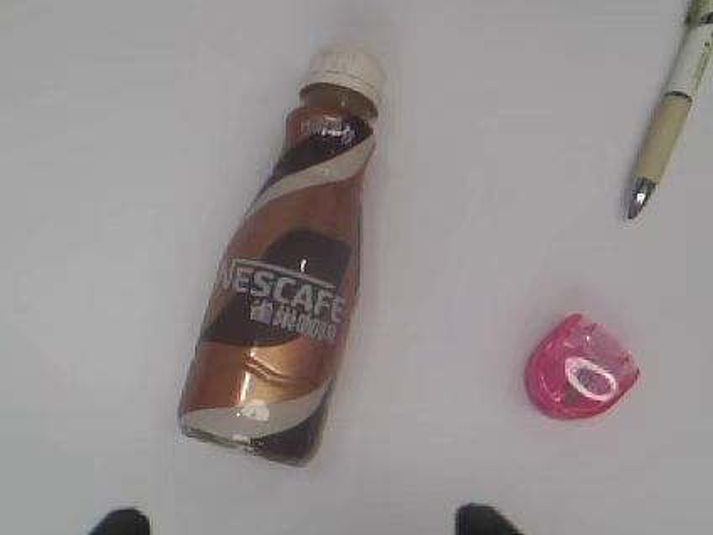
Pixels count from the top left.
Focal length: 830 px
<question>Longest side of the coffee bottle located at (283, 310) — how long? Give it in cm.</question>
<answer>Judging from the image, the coffee bottle located at (283, 310) is about 16.0 cm long.</answer>
<question>Would a 9 cm slot accommodate the pink pencil sharpener located at (580, 367) widthwise?</question>
<answer>Yes</answer>
<question>Would you say the coffee bottle located at (283, 310) is wider than 2 cm?</question>
<answer>Yes</answer>
